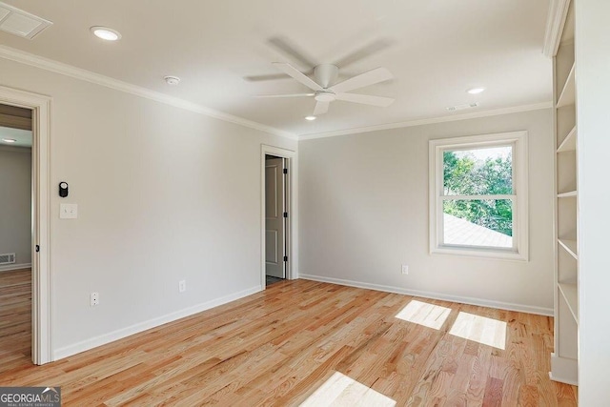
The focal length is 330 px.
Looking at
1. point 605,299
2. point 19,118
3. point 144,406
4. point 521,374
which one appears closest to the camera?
point 605,299

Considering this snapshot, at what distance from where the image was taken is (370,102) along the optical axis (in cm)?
287

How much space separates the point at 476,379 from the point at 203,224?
3.08 m

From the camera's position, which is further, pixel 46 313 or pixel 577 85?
pixel 46 313

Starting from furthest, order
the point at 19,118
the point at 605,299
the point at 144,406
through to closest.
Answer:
the point at 19,118, the point at 144,406, the point at 605,299

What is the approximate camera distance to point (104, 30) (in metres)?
2.17

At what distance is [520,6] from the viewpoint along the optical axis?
194 cm

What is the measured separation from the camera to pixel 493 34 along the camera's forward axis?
2260 mm

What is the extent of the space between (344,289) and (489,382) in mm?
2663

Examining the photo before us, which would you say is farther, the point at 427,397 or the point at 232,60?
the point at 232,60

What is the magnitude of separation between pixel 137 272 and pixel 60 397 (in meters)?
1.29

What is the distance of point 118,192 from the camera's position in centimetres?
314

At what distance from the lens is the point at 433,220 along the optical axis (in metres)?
4.39

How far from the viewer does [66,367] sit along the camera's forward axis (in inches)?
101

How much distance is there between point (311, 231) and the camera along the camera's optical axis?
18.0 ft

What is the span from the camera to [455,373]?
8.19 feet

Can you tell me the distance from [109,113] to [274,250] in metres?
3.39

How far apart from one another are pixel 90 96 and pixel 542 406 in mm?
4131

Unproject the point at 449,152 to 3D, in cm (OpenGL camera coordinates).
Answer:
(192, 67, -441)

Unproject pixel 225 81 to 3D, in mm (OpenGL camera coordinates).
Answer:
(-741, 1136, -3084)

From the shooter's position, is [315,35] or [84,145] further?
[84,145]

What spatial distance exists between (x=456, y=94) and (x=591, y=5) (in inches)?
78.6

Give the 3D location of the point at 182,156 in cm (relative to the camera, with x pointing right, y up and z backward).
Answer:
(-138, 52, -372)
